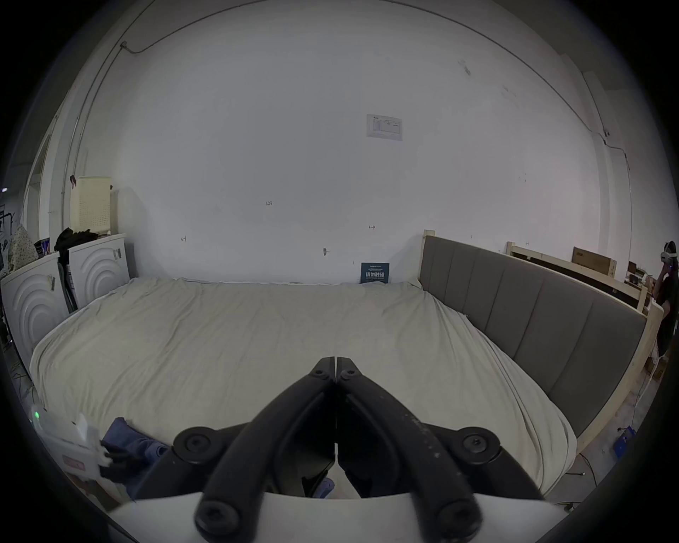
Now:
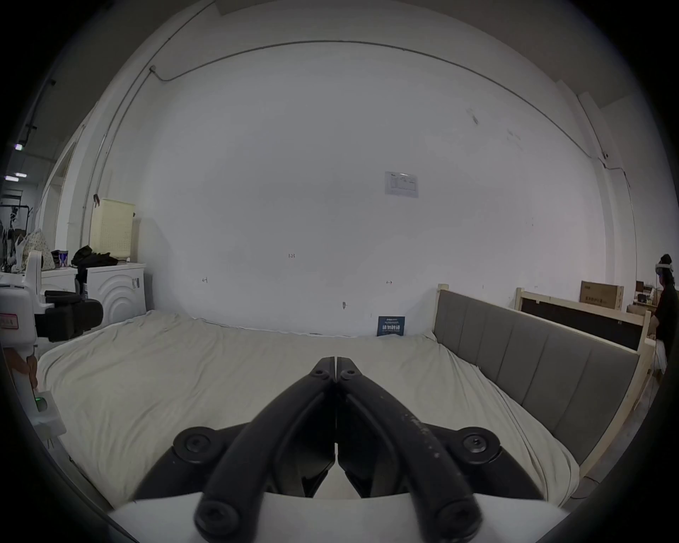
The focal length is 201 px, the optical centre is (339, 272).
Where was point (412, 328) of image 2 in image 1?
[396, 276]
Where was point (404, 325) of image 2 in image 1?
[389, 272]
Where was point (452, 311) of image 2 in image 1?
[438, 257]
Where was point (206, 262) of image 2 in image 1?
[183, 220]
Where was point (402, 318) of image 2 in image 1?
[386, 265]
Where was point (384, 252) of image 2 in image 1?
[366, 196]
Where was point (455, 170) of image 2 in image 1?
[443, 116]
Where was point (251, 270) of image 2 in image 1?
[228, 222]
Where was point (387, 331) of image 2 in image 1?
[370, 278]
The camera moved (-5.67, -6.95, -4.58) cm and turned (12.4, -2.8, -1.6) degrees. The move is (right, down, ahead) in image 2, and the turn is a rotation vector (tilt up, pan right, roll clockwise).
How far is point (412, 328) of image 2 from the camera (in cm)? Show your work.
Match in image 1: (396, 276)
Lens distortion: small
With the camera's turn undone = (396, 276) rotated by (-12.4, 2.8, 1.6) degrees = (408, 323)
Shift in y = 323 - 328 = -5 px, too small to triangulate
Estimated depth: about 123.9 cm
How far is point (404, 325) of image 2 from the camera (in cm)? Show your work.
Match in image 1: (389, 272)
Lens distortion: small
With the camera's turn undone = (389, 272) rotated by (-12.4, 2.8, 1.6) degrees = (400, 318)
Shift in y = 318 - 325 = -7 px, too small to triangulate
Estimated depth: about 123.7 cm
